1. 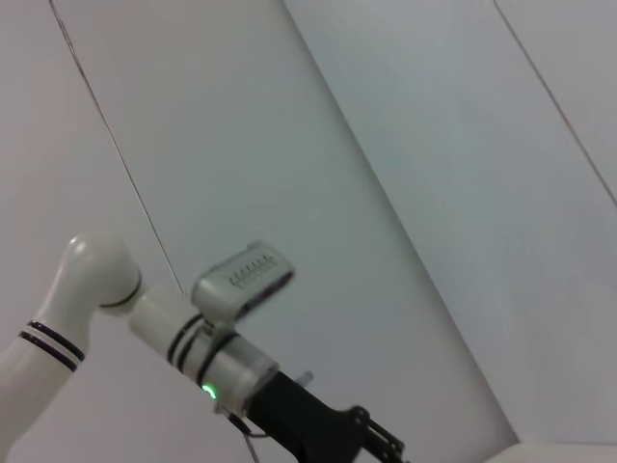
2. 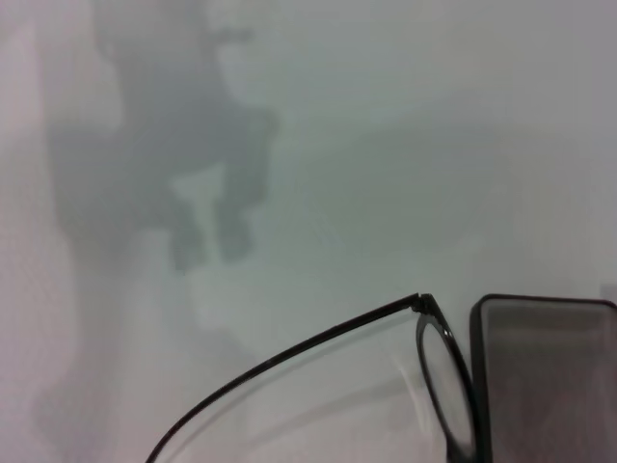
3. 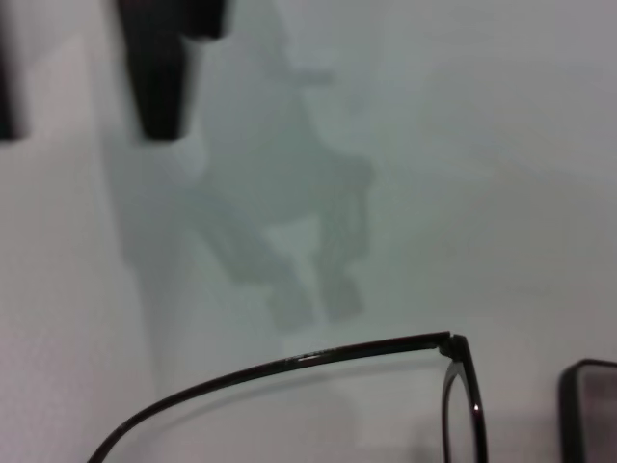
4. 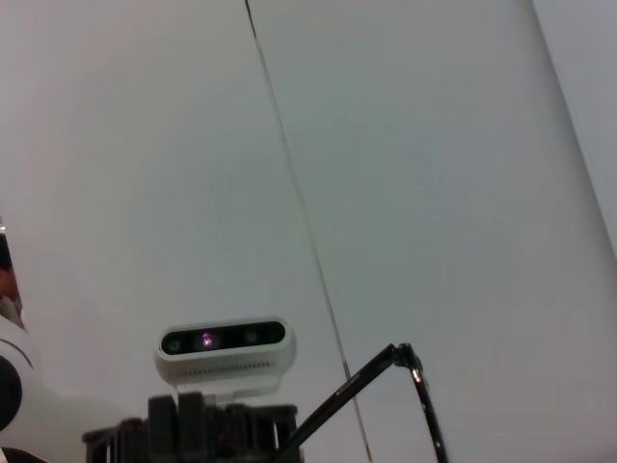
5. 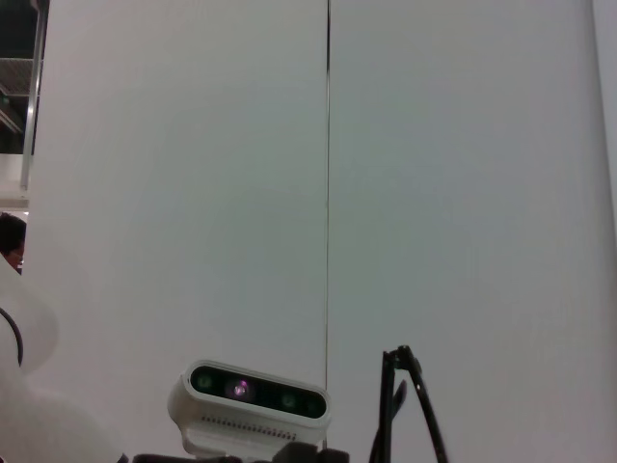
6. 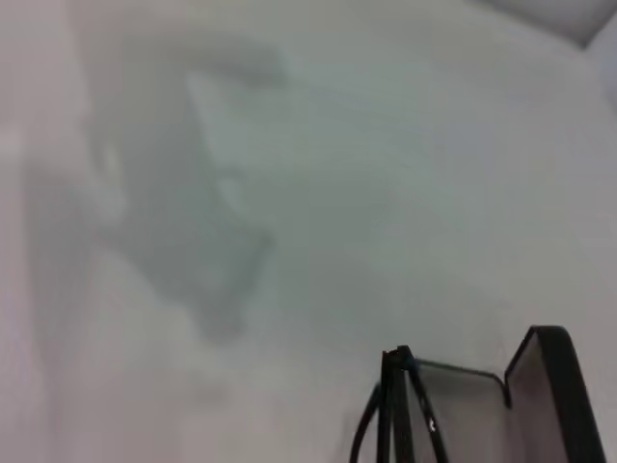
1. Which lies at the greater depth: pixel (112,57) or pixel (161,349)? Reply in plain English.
Of pixel (112,57) and pixel (161,349), the more remote from the camera is pixel (112,57).
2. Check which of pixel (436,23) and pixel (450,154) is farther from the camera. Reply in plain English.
Seen from the camera, of pixel (436,23) and pixel (450,154) the further one is pixel (436,23).
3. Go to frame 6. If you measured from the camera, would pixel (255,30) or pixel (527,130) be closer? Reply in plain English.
Comparing pixel (255,30) and pixel (527,130), the smaller distance from the camera belongs to pixel (255,30).
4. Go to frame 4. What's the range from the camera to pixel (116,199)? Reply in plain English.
Pixel (116,199) sits 828 millimeters from the camera.
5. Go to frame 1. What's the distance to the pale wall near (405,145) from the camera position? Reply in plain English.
The distance from the camera to the pale wall near (405,145) is 959 millimeters.
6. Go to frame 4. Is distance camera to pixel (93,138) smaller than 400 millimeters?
no
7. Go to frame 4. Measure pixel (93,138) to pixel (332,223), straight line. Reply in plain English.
Measured in 3D, the distance from pixel (93,138) to pixel (332,223) is 359 millimeters.
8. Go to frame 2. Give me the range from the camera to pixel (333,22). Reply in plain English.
The z-distance from the camera to pixel (333,22) is 369 millimeters.
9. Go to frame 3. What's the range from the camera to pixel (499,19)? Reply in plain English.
The scene depth at pixel (499,19) is 347 millimeters.
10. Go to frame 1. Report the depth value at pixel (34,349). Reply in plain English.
Pixel (34,349) appears at a camera distance of 510 millimeters.
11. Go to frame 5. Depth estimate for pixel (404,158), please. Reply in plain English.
The z-distance from the camera to pixel (404,158) is 846 millimeters.
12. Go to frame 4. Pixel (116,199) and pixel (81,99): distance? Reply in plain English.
In the real scene, pixel (116,199) and pixel (81,99) are separated by 150 millimeters, point to point.
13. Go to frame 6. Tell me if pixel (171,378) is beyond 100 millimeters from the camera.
yes
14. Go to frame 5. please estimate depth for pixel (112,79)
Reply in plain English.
Pixel (112,79) sits 842 millimeters from the camera.
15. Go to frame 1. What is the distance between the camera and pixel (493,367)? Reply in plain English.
The range from the camera to pixel (493,367) is 994 millimeters.
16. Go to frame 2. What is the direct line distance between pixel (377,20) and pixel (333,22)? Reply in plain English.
The real-world distance between pixel (377,20) and pixel (333,22) is approximately 29 millimeters.
